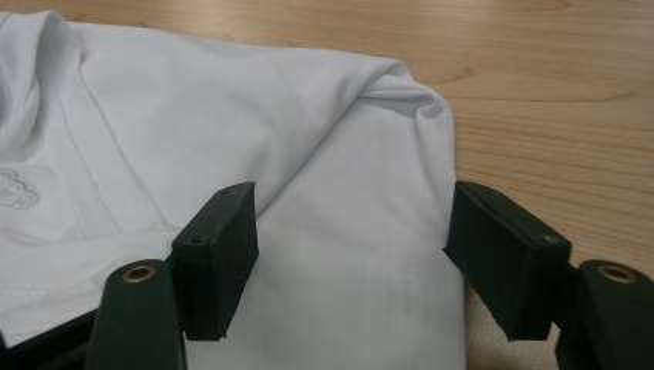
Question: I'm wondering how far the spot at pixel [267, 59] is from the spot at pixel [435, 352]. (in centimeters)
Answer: 11.2 cm.

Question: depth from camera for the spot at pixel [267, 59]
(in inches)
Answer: 5.1 in.

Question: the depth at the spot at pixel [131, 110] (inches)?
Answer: 4.8 in.

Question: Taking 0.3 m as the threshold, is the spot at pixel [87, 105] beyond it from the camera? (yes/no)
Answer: No.

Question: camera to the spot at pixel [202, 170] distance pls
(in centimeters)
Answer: 10.5 cm.

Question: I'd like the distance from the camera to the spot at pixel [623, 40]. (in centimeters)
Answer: 15.4 cm.

